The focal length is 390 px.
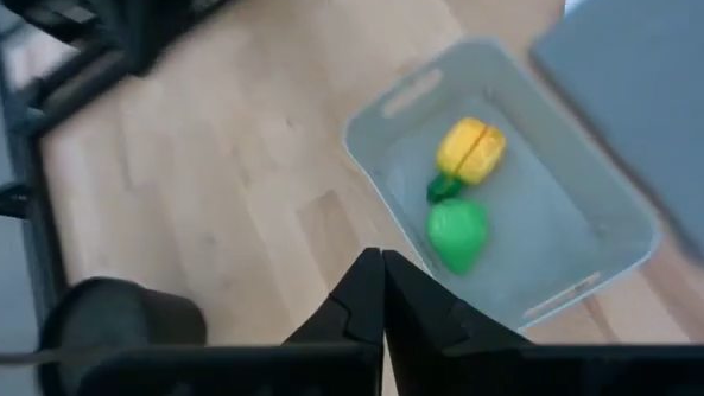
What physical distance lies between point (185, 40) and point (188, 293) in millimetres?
310

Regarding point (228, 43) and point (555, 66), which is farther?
point (228, 43)

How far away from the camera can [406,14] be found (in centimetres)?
39.5

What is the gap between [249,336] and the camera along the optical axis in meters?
0.372

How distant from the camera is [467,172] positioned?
31.1 cm

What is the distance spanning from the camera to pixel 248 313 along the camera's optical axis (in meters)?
0.377

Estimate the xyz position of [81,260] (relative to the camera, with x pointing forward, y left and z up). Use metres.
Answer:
(0.456, 0.326, -0.075)

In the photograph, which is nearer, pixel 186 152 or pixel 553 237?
pixel 553 237

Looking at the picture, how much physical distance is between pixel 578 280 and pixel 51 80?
2.169 feet

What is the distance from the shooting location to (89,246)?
0.457 metres

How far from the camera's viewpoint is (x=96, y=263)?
0.448 m

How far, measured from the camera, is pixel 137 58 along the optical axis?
217mm

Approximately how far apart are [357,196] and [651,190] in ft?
0.777

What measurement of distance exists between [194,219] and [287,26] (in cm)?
24.2

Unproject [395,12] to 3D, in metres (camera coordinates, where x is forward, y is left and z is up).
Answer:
(0.399, -0.045, 0.192)

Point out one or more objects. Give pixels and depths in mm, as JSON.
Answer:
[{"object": "tub", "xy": [501, 211], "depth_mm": 323}]

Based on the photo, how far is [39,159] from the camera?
50.6 cm

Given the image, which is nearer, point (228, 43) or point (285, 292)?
point (285, 292)
